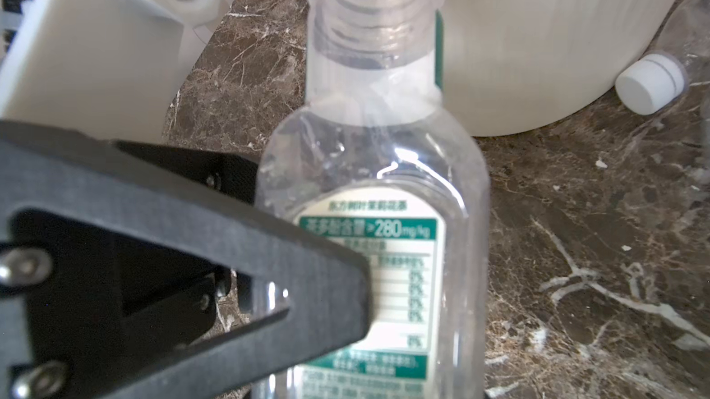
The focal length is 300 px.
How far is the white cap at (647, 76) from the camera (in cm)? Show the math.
Physical size ≈ 3.2 cm
Endpoints: (636, 61), (667, 104)
Apparent size = √((667 − 636)² + (104 − 61)²) = 53 px
Distance from the camera = focal length × physical size ÷ apparent size = 300 × 3.2 ÷ 53 = 18.1 cm
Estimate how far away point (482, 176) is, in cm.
6.9
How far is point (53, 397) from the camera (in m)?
0.057
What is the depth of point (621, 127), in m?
0.213
